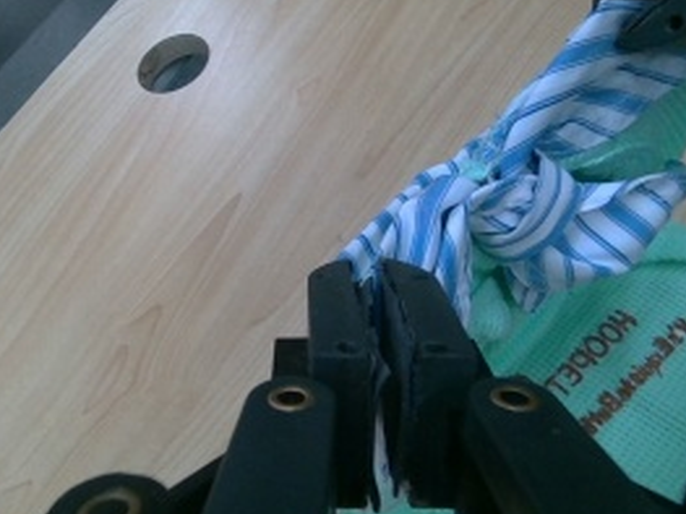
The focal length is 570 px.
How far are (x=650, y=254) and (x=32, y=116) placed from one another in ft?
1.179

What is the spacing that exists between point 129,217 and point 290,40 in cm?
14.3

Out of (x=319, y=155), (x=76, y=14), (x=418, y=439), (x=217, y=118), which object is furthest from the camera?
(x=76, y=14)

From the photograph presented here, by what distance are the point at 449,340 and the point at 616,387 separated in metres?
0.171

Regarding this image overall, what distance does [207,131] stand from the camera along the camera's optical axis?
0.322 meters

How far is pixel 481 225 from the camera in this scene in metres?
0.112

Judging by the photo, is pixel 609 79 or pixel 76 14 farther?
pixel 76 14

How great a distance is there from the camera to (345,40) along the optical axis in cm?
33.4

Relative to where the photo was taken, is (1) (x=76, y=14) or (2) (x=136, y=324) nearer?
(2) (x=136, y=324)

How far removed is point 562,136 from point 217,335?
185 mm

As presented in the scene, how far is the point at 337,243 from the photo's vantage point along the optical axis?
27.3cm

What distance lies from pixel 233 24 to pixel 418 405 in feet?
1.107

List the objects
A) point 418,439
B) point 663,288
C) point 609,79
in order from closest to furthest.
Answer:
1. point 418,439
2. point 609,79
3. point 663,288

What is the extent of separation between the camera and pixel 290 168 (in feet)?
0.981

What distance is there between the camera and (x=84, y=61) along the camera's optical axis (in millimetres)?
372

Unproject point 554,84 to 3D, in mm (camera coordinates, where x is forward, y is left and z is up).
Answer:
(122, -44, 36)

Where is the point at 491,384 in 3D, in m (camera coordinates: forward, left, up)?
(0.074, -0.019, -0.017)

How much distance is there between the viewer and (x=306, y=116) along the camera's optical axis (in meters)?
0.313

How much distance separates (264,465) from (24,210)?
0.322 meters

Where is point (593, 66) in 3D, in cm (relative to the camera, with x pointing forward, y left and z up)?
(12.6, -5.4, 4.1)

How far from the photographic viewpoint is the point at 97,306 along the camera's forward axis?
11.13 inches

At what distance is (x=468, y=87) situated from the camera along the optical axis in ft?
0.989

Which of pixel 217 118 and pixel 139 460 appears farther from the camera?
pixel 217 118
